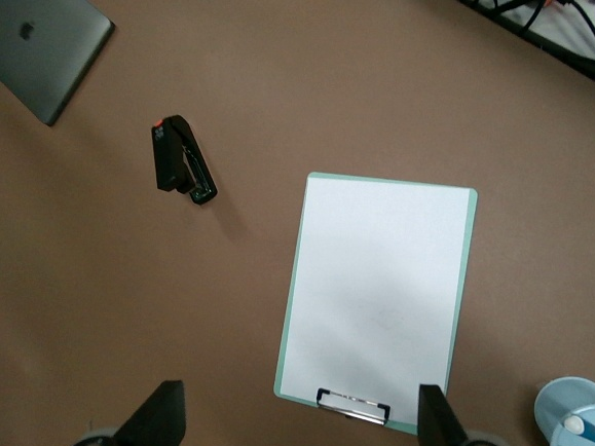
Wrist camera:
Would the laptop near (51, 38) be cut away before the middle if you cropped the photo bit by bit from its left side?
Yes.
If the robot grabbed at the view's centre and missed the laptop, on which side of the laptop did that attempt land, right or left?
Right.
